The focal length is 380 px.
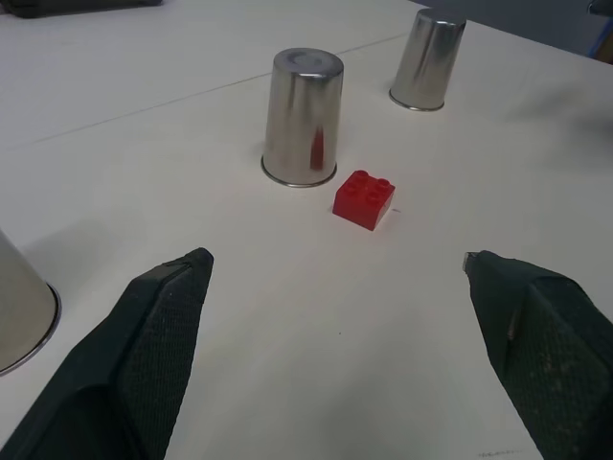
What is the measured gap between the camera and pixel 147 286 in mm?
74

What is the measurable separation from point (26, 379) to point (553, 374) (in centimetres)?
20.3

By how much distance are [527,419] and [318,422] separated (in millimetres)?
97

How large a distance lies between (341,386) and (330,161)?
0.549 feet

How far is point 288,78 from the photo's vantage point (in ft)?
0.756

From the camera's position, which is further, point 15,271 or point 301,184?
point 301,184

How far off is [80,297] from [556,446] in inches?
8.32

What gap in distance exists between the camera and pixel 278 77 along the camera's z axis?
0.767ft

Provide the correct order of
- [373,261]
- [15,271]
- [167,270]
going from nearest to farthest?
[167,270] → [15,271] → [373,261]

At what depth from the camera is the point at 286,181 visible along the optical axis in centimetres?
28.0

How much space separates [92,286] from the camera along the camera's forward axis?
20.3cm

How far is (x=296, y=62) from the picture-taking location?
0.236 metres

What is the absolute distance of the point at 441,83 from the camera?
0.376 metres

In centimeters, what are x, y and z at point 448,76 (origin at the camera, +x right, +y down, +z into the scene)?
(14.0, -15.5, 37.7)

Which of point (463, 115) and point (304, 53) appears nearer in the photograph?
point (304, 53)

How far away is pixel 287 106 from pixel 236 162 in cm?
7.3

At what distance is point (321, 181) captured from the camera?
283 mm

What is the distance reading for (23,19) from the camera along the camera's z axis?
46.4cm

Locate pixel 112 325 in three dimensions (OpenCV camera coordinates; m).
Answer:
(-0.034, 0.016, 0.064)

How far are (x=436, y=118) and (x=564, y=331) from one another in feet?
1.161

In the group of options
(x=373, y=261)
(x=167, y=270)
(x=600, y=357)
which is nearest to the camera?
(x=600, y=357)

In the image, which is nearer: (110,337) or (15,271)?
(110,337)

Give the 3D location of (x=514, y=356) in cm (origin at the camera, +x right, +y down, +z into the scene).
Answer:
(4.2, 2.6, 7.6)
